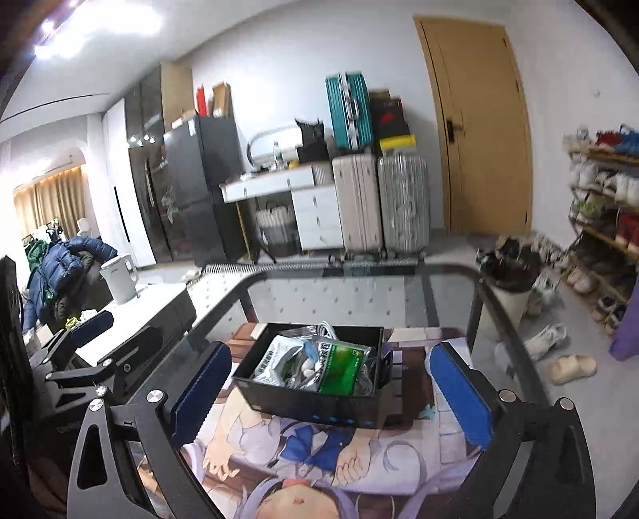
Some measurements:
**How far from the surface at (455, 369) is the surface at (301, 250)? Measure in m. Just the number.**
2.00

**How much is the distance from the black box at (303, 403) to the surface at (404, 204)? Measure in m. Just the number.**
1.54

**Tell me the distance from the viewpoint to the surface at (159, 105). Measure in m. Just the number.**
1.56

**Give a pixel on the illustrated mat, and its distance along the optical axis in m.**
(359, 467), 0.21 m

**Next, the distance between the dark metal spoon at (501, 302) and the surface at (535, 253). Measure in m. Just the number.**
not visible

